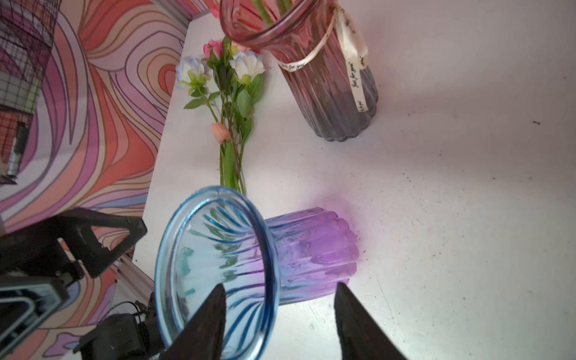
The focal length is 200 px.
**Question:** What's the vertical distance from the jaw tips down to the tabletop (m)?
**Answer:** 0.218 meters

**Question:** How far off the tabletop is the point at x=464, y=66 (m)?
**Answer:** 0.000 meters

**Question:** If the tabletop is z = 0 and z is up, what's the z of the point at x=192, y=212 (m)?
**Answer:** 0.210 meters

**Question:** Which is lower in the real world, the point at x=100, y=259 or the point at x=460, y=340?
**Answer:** the point at x=460, y=340

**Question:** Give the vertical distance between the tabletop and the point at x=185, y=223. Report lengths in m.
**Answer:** 0.211 meters

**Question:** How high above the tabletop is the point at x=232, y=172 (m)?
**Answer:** 0.017 meters

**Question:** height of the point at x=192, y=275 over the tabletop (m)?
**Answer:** 0.201 meters

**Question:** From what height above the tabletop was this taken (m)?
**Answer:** 0.305 meters

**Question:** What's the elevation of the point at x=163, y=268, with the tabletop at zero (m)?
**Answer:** 0.217 meters

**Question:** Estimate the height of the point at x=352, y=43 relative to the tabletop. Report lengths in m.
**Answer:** 0.152 meters

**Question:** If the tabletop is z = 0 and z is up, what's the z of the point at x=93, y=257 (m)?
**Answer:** 0.222 meters

